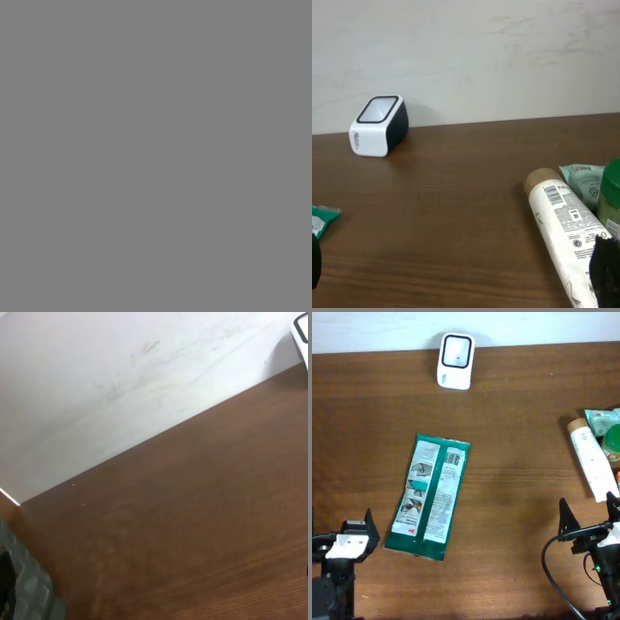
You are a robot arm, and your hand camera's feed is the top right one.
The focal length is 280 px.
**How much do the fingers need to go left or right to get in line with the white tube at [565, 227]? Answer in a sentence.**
Laterally, the white tube at [565, 227] lies away from the gripper tips by 4.3 in to the right.

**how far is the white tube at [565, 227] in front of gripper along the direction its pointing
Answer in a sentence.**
The white tube at [565, 227] lies ahead of the gripper tips, along the gripper axis, by 5.3 in.

